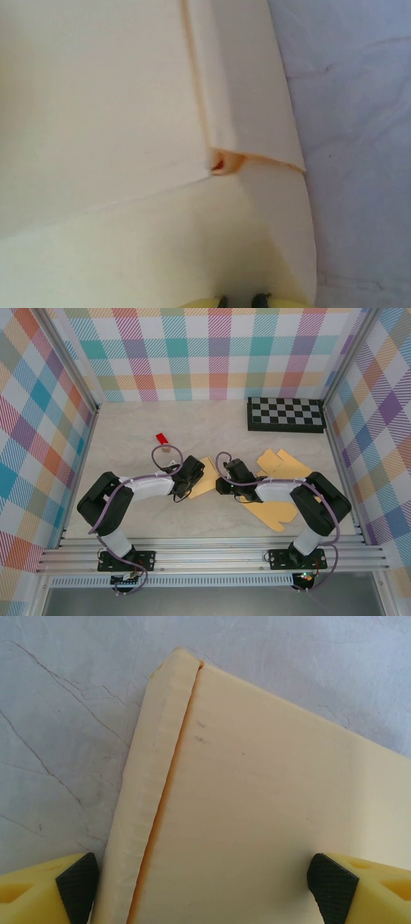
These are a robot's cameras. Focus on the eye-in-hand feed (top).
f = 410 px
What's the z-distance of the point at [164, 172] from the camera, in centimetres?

Close to 8.4 cm.

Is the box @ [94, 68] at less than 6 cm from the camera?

no

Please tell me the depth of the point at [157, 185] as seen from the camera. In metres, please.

Looks like 0.085 m.

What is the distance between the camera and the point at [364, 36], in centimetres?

The point at [364, 36] sits about 10.1 cm away.

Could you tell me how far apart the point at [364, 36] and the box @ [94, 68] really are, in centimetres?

approx 6.6 cm

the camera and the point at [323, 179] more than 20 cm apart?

no

